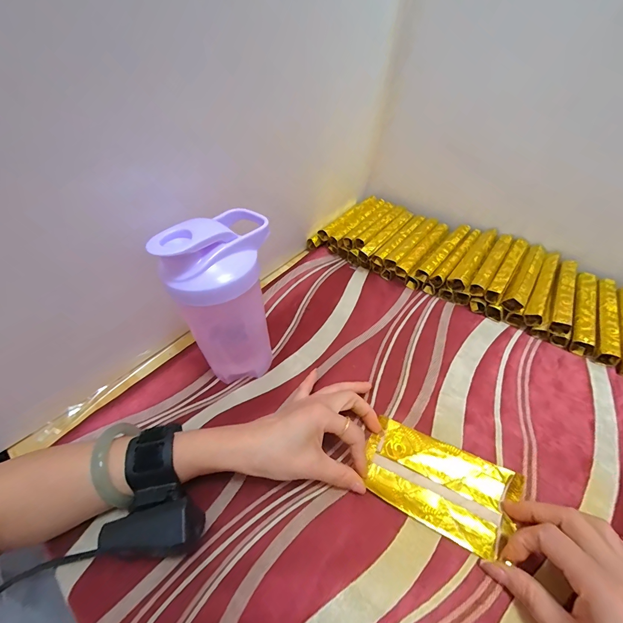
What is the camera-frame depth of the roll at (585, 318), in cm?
39.4
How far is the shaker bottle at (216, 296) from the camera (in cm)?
32.8
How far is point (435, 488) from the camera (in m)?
0.27
